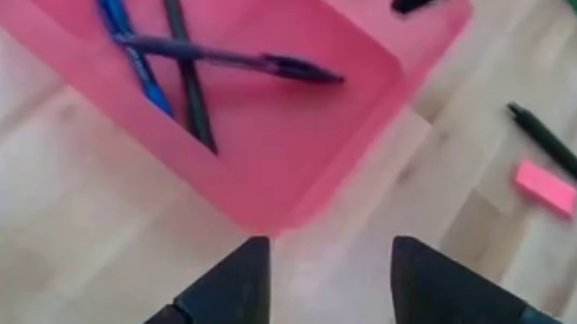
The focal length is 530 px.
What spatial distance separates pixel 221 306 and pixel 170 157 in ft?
0.723

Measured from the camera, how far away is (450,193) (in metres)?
0.339

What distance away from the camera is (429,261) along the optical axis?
0.303ft

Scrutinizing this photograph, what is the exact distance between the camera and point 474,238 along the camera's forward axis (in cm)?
33.0

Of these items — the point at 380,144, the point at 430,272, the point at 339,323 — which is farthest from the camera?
the point at 380,144

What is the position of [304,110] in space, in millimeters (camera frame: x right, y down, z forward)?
(10, -32, 337)

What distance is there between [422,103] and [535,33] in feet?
0.443

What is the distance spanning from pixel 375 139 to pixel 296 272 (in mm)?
103

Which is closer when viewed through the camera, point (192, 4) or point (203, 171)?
point (203, 171)

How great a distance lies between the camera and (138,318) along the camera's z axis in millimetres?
263

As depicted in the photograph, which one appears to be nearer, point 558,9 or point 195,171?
point 195,171

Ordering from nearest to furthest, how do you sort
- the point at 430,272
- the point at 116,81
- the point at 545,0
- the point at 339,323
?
1. the point at 430,272
2. the point at 116,81
3. the point at 339,323
4. the point at 545,0

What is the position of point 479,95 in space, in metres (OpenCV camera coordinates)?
(0.137, -0.047, 0.380)

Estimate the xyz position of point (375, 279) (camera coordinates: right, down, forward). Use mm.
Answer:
(50, 67, 303)

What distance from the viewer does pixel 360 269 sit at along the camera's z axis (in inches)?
11.94

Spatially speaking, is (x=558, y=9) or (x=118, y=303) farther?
(x=558, y=9)

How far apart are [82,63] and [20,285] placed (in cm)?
11.4

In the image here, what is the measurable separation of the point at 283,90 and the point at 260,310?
264 millimetres

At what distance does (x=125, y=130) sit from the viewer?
0.979ft

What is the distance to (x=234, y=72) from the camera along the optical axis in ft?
1.101

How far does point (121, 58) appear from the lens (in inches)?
12.50

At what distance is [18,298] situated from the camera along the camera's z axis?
25.3 centimetres

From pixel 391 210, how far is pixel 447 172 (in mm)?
51
